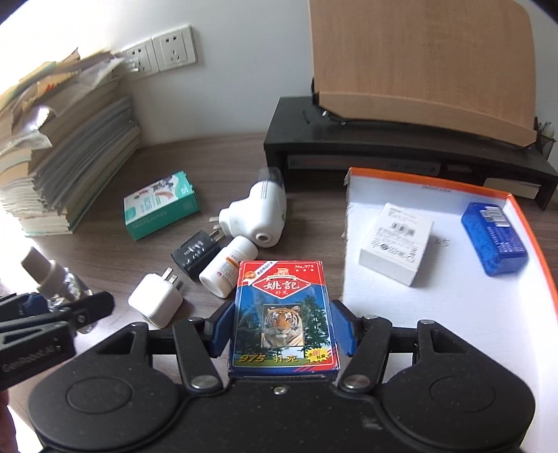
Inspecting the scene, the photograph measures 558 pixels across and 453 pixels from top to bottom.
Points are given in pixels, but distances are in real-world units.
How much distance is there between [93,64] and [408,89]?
537 millimetres

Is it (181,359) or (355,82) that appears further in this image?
(355,82)

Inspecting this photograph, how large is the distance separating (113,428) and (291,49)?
0.505 meters

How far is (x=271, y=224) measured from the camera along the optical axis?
0.251 meters

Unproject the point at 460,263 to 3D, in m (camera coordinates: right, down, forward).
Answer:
(0.197, 0.022, 0.236)

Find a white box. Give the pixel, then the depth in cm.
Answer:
(398,244), 23.1 cm

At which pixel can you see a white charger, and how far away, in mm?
(155, 300), 215 mm

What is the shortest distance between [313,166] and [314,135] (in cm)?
7.8

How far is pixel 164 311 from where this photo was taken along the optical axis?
21.8 cm

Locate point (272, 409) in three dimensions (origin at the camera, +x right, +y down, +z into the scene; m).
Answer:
(-0.002, 0.036, 0.049)

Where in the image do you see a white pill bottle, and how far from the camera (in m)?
(227, 267), 0.235 m

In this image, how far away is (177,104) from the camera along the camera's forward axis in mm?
458

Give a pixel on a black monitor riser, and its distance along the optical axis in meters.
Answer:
(372, 135), 0.285 meters

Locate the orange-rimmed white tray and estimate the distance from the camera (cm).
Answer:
[453,314], 20.1 cm

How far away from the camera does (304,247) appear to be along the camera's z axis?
0.909ft

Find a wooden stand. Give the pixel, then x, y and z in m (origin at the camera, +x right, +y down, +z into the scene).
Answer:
[422,66], at (0.192, -0.241, 0.253)

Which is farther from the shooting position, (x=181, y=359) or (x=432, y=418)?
(x=181, y=359)

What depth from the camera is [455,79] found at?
250 millimetres

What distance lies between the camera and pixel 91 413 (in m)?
0.036

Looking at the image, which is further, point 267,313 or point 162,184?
point 162,184

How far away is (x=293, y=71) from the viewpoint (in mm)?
396

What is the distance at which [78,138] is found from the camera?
323mm

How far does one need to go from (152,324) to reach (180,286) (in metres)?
0.052
